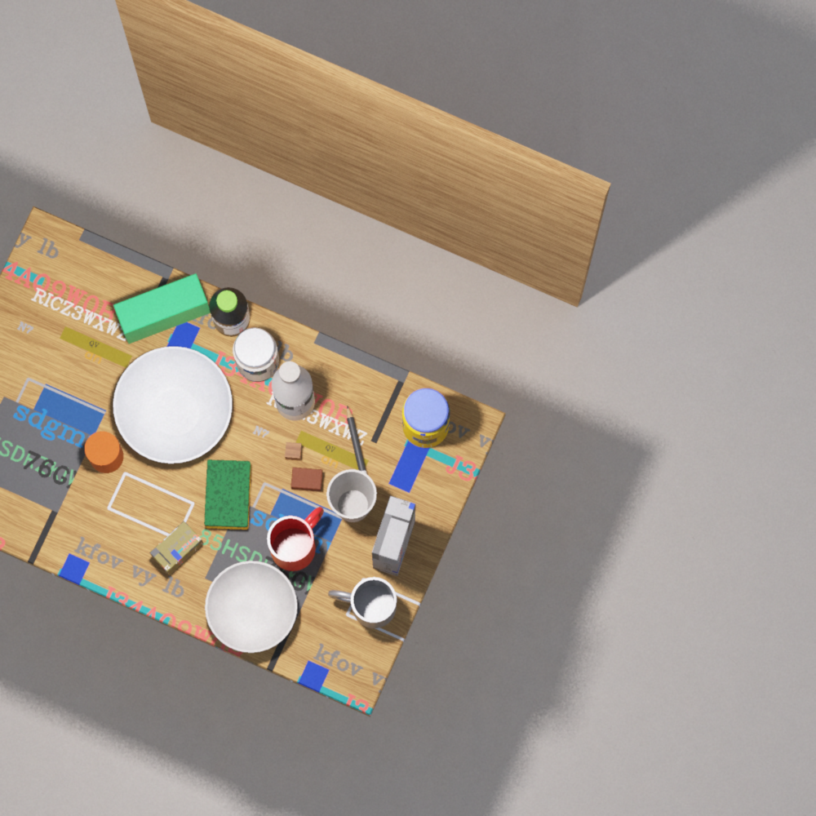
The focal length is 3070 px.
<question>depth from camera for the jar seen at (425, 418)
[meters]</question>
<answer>about 4.54 metres</answer>
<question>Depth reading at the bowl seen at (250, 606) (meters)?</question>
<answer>about 4.61 metres</answer>
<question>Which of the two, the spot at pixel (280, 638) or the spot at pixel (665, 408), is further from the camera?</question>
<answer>the spot at pixel (665, 408)</answer>
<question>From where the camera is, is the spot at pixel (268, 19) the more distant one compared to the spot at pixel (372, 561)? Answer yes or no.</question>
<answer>yes</answer>
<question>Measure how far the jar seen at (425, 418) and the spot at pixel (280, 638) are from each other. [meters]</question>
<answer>about 0.39 metres</answer>
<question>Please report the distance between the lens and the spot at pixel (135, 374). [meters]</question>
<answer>about 4.64 metres</answer>
